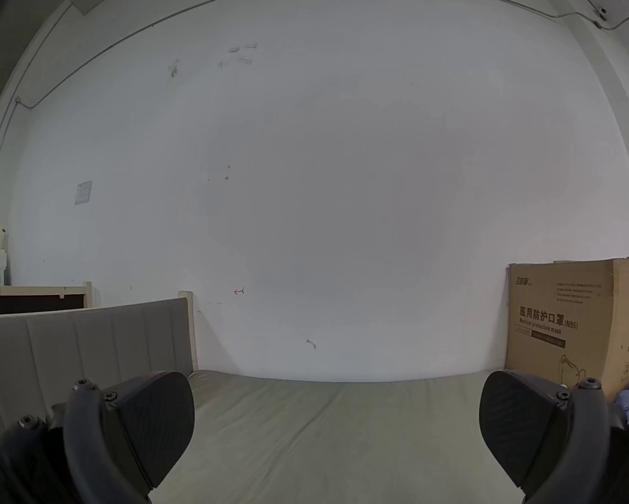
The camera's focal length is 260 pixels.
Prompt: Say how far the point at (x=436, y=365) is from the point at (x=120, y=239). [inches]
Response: 72.5 inches.

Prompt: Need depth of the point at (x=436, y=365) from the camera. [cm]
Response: 100.4 centimeters.

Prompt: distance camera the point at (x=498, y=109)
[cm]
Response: 102.1 centimeters.

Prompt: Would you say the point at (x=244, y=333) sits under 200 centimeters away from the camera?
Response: Yes.

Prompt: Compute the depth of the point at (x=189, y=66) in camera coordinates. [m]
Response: 1.337 meters.

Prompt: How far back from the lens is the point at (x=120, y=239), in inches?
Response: 51.4 inches.

